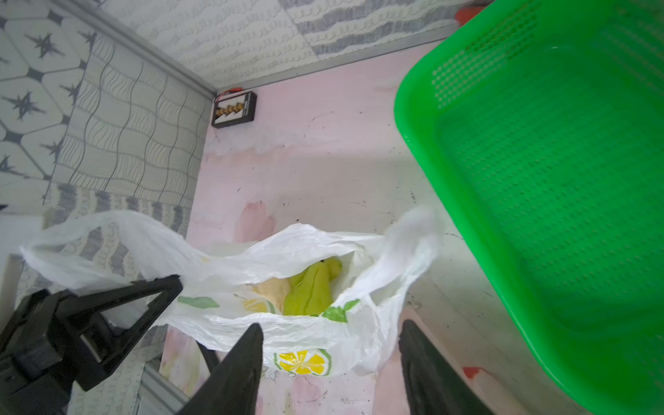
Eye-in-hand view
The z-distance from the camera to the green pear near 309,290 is 31.7 cm.
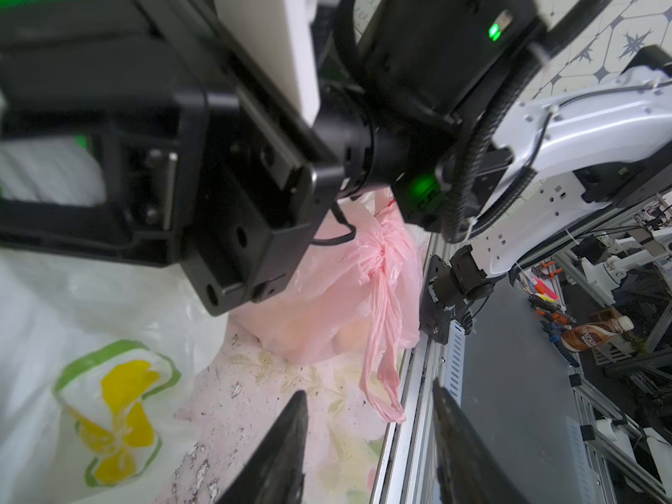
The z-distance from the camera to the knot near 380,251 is 27.8 cm.
